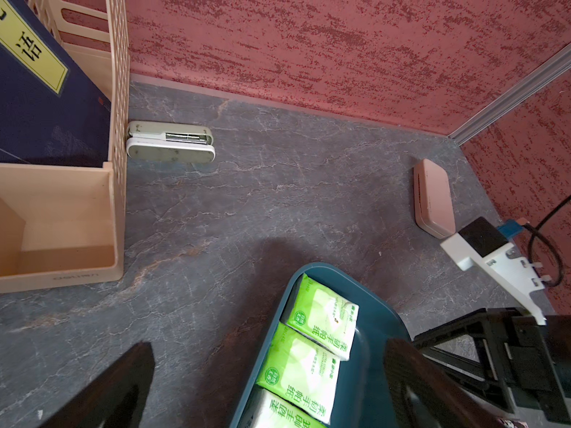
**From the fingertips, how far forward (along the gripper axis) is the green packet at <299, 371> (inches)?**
Around 2.9 inches forward.

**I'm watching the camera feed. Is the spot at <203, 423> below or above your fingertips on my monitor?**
The spot at <203, 423> appears below the fingertips in the frame.

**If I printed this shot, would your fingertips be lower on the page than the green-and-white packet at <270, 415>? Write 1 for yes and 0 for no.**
0.

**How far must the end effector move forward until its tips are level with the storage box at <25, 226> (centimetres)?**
About 13.5 centimetres, forward only.

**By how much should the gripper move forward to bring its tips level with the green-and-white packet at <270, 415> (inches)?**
Estimated 1.7 inches.

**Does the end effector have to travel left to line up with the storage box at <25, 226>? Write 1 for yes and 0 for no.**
1

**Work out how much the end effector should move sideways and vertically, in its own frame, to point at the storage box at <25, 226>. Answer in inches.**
It's 9.0 inches left and 0.9 inches down in the gripper's frame.

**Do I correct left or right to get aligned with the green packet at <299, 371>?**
right

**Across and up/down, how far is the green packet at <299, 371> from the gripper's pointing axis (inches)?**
You'd move 1.1 inches right and 5.1 inches down.

